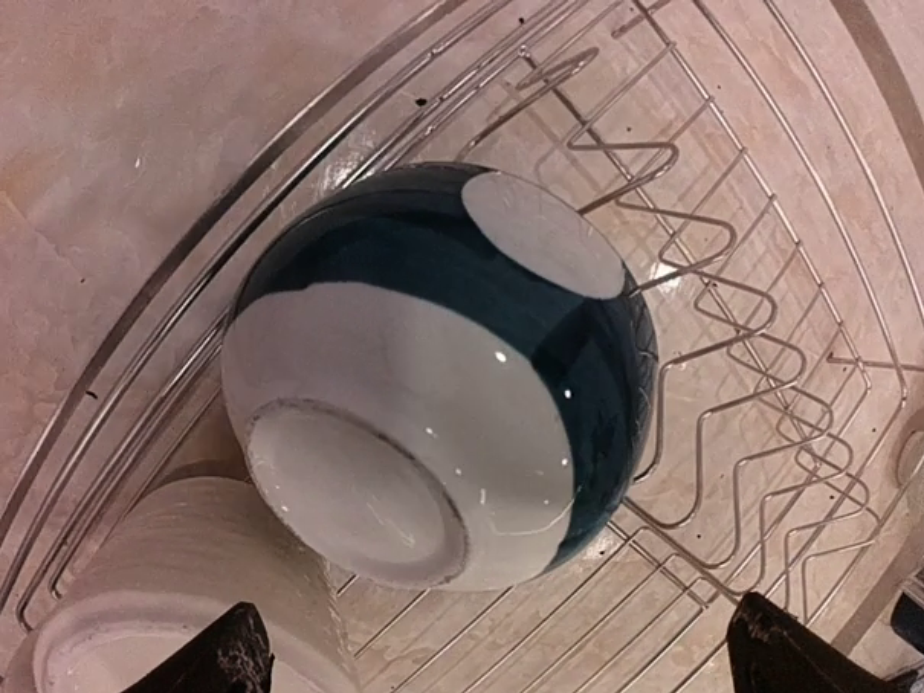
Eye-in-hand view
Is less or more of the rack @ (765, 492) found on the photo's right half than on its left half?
more
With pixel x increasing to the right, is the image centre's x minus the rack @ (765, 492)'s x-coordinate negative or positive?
negative
